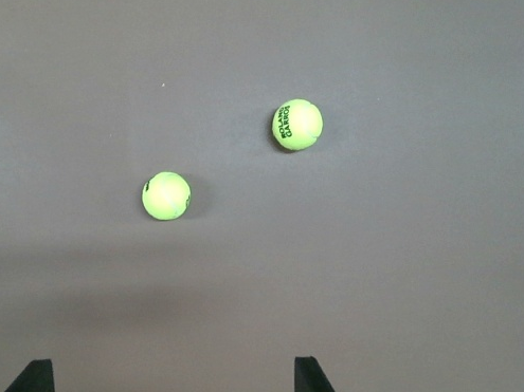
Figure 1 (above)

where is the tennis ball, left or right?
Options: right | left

left

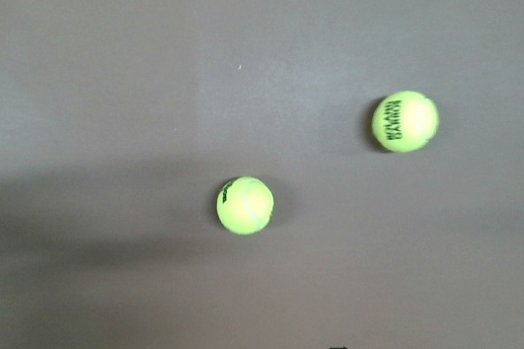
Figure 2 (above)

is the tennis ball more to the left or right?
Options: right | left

right

